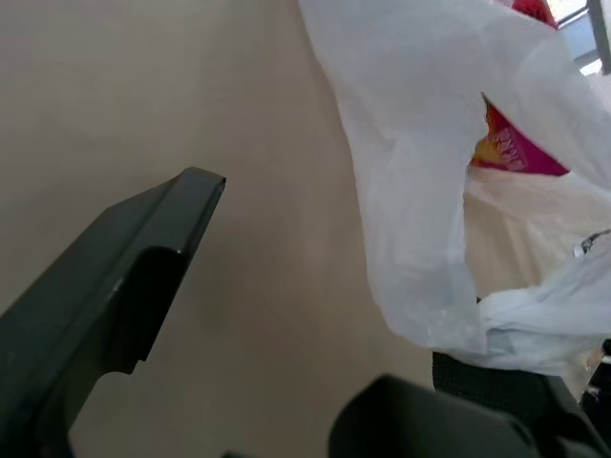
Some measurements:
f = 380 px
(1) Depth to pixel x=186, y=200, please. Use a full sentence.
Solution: The range from the camera to pixel x=186, y=200 is 7.5 cm.
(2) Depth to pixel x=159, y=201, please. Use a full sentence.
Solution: The range from the camera to pixel x=159, y=201 is 7.3 cm.
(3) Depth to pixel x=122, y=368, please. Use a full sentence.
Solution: The range from the camera to pixel x=122, y=368 is 6.8 cm.
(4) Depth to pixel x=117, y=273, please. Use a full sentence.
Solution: The range from the camera to pixel x=117, y=273 is 5.9 cm.
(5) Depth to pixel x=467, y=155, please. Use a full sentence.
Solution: The range from the camera to pixel x=467, y=155 is 18.1 cm.
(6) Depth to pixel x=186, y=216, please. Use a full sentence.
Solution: The range from the camera to pixel x=186, y=216 is 7.1 cm.
